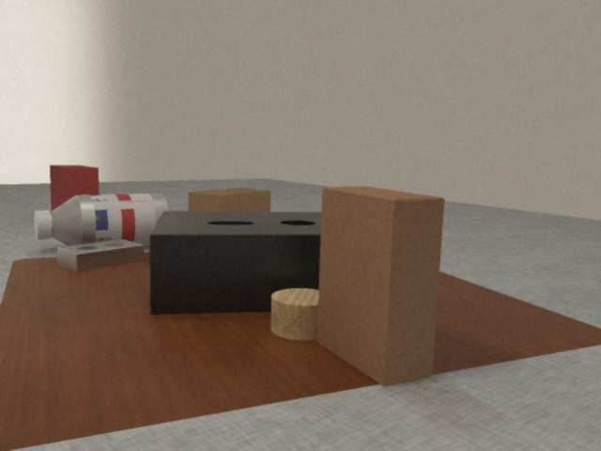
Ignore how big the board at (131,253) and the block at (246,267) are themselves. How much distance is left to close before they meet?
5.1 cm.
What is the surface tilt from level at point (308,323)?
90°.
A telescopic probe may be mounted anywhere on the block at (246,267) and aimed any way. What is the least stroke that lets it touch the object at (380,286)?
5.5 cm.
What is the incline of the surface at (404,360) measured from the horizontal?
90°.
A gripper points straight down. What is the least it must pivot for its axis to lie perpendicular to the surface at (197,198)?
89°.
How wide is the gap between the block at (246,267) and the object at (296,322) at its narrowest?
1.9 cm.
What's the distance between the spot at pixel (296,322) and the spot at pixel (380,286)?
8.4 cm.
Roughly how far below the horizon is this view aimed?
9°.
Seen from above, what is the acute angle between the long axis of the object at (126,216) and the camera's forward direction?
58°.
